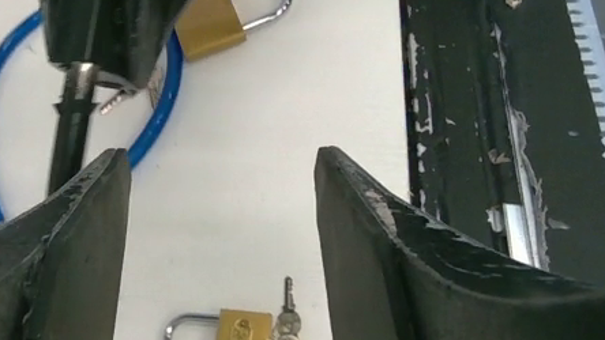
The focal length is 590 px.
Compute the depth of the small key at pixel x=288, y=327 in camera coordinates. (Unit: mm) 346
The small key at pixel x=288, y=327, left or right of the fingertips, and how much in mm? Positive means left. -36
find the forward offset of the padlock at pixel x=211, y=29 from the fingertips along the gripper's pointing direction
(Unit: mm) 246
Side offset from my fingertips to the padlock at pixel x=211, y=29 in mm? Positive means left. +12
